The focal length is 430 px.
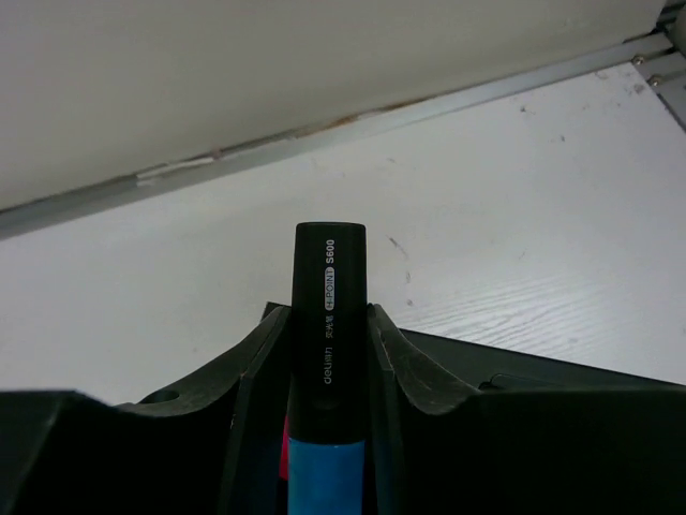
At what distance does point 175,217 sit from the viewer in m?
0.40

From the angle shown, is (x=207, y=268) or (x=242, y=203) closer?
(x=207, y=268)

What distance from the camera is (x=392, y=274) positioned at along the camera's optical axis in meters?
0.34

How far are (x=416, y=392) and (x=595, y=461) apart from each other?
46mm

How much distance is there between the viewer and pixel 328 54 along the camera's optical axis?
14.42 inches

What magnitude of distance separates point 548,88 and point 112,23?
0.37 m

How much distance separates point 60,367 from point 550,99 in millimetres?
491

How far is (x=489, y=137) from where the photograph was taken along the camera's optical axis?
1.248 feet

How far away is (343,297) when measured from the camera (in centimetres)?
13.7

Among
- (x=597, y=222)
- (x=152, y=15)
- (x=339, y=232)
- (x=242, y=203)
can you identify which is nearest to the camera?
(x=339, y=232)

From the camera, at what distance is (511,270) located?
1.065 feet

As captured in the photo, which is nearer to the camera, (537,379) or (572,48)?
(537,379)

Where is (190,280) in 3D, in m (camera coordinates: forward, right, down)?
(0.366, -0.134, 0.017)

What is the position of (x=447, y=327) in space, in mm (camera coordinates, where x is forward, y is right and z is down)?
(314, 76, 50)

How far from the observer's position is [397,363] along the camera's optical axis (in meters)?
0.09

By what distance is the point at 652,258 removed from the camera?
1.025 ft

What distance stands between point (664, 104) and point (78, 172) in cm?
55.1
